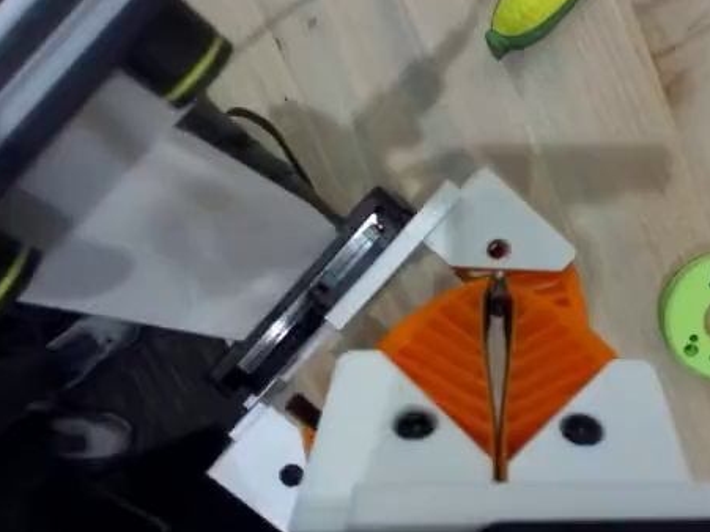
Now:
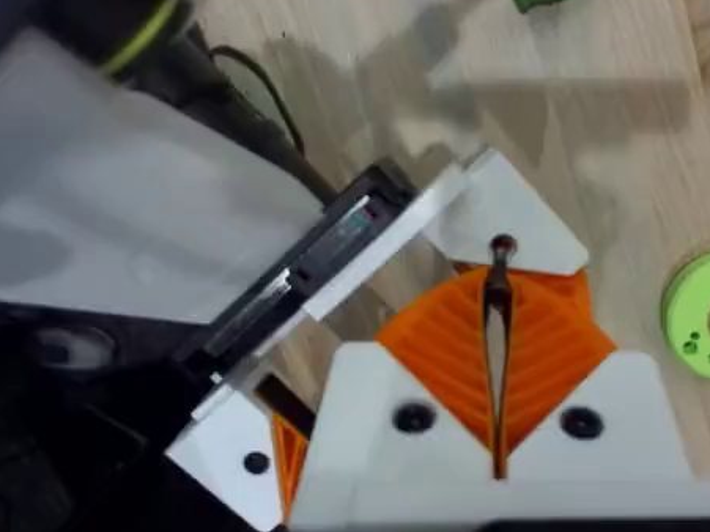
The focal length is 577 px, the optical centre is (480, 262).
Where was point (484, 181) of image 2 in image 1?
[475, 193]
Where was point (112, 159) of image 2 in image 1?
[163, 190]
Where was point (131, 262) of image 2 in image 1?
[177, 282]
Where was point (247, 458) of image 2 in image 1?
[283, 471]
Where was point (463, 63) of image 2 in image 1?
[451, 109]
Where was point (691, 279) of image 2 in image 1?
[683, 283]
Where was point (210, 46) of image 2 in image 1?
[223, 110]
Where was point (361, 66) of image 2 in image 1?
[357, 119]
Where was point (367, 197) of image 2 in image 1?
[374, 215]
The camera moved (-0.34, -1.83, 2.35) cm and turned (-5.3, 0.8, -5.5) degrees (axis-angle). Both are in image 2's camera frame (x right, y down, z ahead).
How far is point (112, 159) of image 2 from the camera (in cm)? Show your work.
Same point in image 1: (163, 190)
Lens distortion: small
Without the rotation = (163, 190) rotated by (5.3, -0.8, 5.5) degrees = (158, 103)
Shift in y = 103 − 159 = -56 px
Pixels from centre = 103 − 262 = -159 px
Depth = (focal length × move down − pixels from centre × move ahead) / shift = (577 × (-1.83) − (-159) × 2.35) / (-56) = (-1055.91 − (-373.65)) / (-56) = -682.26 / (-56) = 12.2 cm
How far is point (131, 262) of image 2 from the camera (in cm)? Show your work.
Same point in image 1: (177, 282)
Lens distortion: small
Without the rotation = (177, 282) rotated by (5.3, -0.8, 5.5) degrees = (168, 199)
Shift in y = 199 − 262 = -63 px
Pixels from centre = 199 − 262 = -63 px
Depth = (focal length × move down − pixels from centre × move ahead) / shift = (577 × (-1.83) − (-63) × 2.35) / (-63) = (-1055.91 − (-148.05)) / (-63) = -907.86 / (-63) = 14.4 cm
